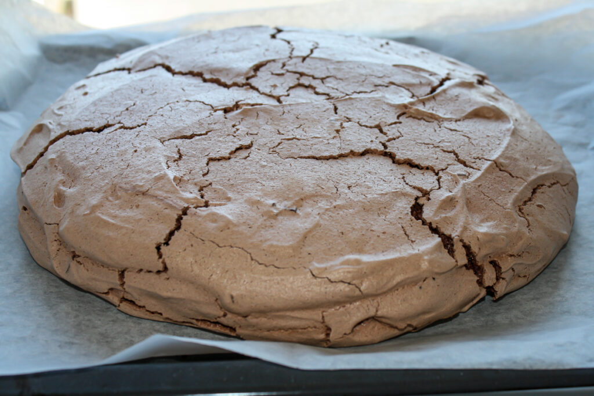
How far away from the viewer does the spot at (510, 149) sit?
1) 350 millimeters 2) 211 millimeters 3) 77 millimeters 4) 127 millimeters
1)
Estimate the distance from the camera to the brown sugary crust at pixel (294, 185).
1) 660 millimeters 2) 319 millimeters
2)
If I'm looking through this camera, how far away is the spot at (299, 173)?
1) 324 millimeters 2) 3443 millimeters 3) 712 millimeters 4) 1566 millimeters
1)
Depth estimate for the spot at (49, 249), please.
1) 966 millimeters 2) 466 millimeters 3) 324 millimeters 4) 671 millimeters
3)
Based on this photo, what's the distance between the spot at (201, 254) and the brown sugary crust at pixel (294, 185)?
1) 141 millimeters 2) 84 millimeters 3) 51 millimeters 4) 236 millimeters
3)
